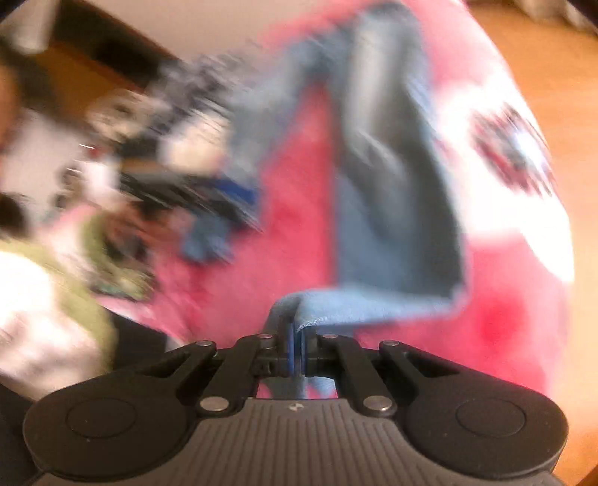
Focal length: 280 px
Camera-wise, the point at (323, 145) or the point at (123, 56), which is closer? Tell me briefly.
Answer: Should be the point at (323, 145).
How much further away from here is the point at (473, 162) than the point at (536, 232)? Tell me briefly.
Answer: 51 mm farther.
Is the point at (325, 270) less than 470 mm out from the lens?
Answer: Yes.
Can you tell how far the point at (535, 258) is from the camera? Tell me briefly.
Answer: That's 159 mm.
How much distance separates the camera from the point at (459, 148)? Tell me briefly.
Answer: 226 mm, roughly.
